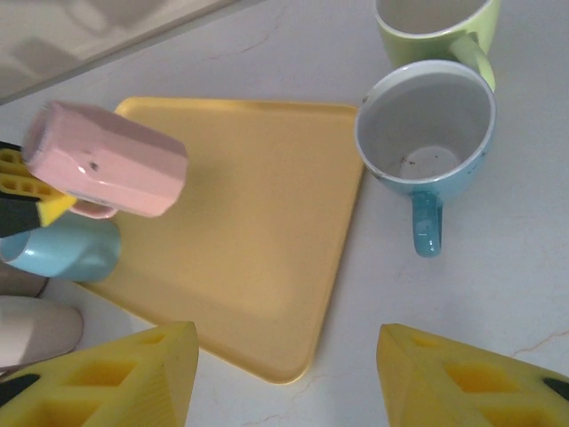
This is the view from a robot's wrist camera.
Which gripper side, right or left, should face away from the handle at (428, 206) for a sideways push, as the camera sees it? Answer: Left.
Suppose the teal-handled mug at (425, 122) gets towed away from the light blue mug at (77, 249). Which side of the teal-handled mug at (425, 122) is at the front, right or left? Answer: Right.
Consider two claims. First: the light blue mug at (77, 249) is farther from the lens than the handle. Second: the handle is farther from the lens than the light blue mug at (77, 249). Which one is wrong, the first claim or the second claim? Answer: The second claim.
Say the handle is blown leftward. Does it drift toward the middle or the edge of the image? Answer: The middle.
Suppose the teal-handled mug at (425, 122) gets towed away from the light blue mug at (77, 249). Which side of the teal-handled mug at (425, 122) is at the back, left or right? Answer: Left.
